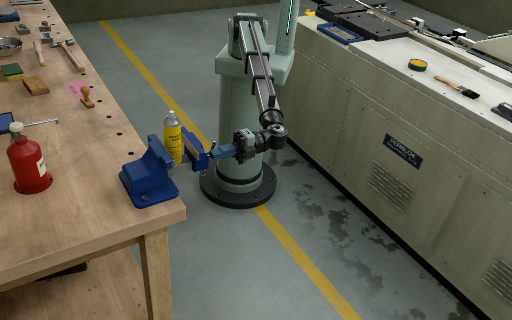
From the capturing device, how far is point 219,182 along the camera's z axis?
8.108 feet

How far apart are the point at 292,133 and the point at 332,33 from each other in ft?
2.552

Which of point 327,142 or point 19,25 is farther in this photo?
point 327,142

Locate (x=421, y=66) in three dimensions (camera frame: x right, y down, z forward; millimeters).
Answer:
(778, -440, 1956)

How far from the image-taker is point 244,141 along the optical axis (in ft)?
4.014

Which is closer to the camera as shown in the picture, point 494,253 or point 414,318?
point 494,253

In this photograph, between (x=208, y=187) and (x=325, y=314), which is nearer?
(x=325, y=314)

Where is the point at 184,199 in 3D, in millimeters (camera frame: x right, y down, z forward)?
(-420, 232, 2441)

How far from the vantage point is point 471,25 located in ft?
18.005

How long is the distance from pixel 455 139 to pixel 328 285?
0.903 meters

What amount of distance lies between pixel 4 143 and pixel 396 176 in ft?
5.665

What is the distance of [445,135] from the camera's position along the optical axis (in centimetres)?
182.9

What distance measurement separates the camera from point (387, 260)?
2.205 m

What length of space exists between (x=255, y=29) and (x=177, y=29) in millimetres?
2984

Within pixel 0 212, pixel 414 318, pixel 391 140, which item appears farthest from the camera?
pixel 391 140

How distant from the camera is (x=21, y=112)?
4.748ft

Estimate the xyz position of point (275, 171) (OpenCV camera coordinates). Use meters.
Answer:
(0.128, 0.075, 2.726)

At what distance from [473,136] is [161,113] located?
219.0 centimetres

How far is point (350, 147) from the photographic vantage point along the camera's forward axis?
2.376 meters

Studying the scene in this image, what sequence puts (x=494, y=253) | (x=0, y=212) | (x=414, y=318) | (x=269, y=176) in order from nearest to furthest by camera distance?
1. (x=0, y=212)
2. (x=494, y=253)
3. (x=414, y=318)
4. (x=269, y=176)

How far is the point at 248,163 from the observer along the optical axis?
235.3cm

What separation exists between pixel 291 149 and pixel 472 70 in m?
1.264

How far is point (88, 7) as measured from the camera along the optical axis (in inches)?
174.54
